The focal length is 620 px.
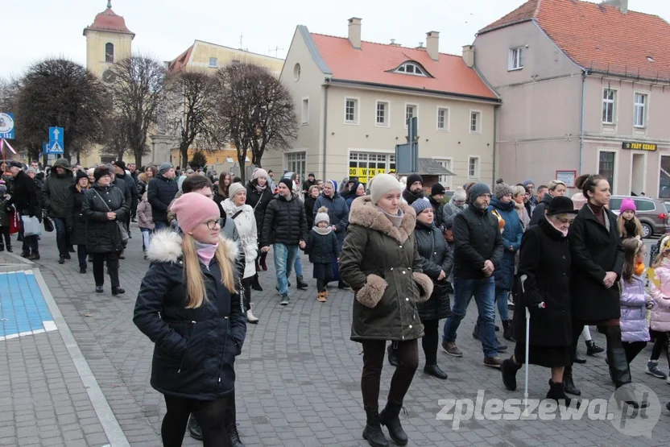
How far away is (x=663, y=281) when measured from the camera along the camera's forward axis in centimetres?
625

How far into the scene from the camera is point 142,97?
47.2m

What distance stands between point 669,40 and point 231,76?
30469 millimetres

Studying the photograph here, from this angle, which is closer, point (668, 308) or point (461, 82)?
point (668, 308)

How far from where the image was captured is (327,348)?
7285 millimetres

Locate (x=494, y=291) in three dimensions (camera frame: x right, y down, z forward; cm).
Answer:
(175, 74, 683)

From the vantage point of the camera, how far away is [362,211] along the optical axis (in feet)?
15.4

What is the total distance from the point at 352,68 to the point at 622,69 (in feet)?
54.5

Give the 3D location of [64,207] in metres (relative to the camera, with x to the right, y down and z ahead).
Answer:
(-5.34, -0.32, 12.28)

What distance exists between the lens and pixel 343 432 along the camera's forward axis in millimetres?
4816

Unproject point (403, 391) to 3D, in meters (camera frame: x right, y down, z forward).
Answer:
(0.51, 1.25, 4.62)

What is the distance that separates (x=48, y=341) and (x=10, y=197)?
22.8 ft

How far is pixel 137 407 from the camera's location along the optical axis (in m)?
5.19

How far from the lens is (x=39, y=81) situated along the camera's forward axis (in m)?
30.2

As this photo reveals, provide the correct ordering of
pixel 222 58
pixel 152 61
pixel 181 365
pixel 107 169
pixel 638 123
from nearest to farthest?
pixel 181 365, pixel 107 169, pixel 638 123, pixel 152 61, pixel 222 58

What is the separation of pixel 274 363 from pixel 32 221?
8286 millimetres

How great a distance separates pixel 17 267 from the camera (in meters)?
11.6

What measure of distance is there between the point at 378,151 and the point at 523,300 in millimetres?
33586

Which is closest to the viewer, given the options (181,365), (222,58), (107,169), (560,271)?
(181,365)

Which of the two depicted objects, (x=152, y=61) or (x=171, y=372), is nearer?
(x=171, y=372)

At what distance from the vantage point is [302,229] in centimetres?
1023

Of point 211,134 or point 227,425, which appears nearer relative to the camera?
point 227,425

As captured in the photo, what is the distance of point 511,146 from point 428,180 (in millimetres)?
34118
